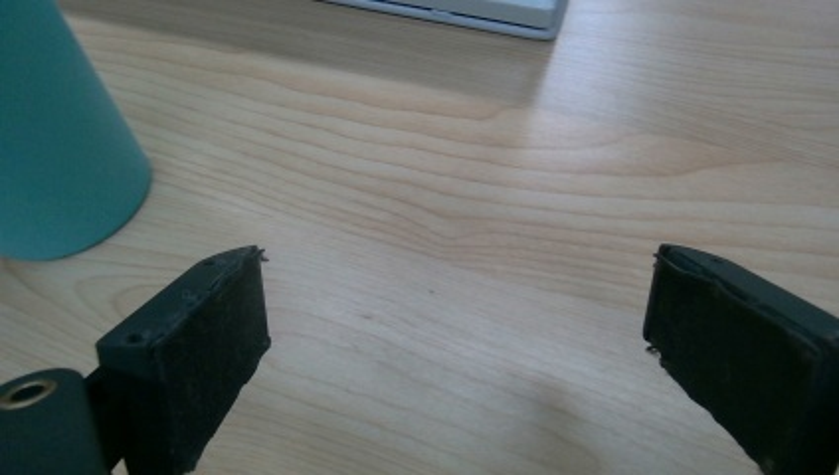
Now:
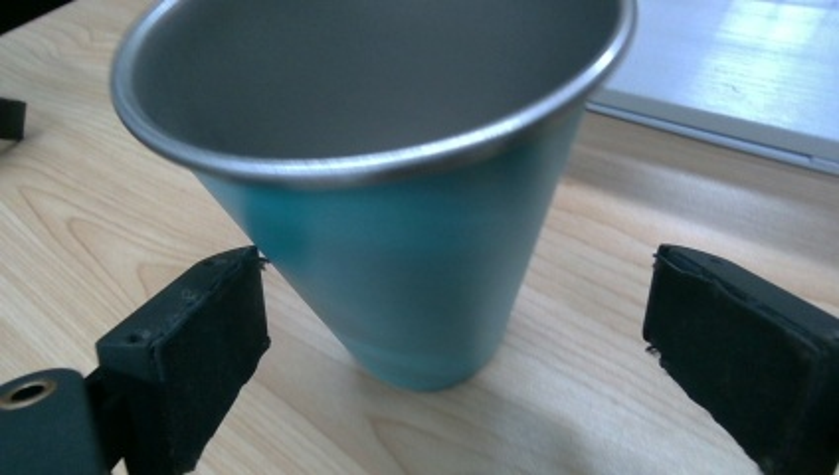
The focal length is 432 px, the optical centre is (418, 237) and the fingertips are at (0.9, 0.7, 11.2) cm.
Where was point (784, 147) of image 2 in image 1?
[401, 2]
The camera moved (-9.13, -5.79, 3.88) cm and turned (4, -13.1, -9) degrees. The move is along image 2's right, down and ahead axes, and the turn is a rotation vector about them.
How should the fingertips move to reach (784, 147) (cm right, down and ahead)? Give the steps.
In image 1: (401, 2)
Lens distortion: small
With the camera's turn undone = (401, 2) rotated by (-4, 13.1, 9) degrees = (534, 42)
Disparity in x = 534 - 784 = -250 px
Pixels from centre = 534 - 418 = 116 px
Depth = (focal length · move right - pixels from centre · move ahead) / disparity = (432 · (-9.13) - 116 · 3.88) / (-250) = (-3944.16 - 450.08) / (-250) = -4394.24 / (-250) = 17.6 cm
Right of the camera ≈ 15.1 cm
Down from the camera ≈ -3.7 cm
Offset = (right, down, depth) - fingertips = (15.1, -3.7, 17.6) - (0.9, 0.7, 11.2) = (14.2, -4.4, 6.4) cm
Would closing now pinch that exact spot? no
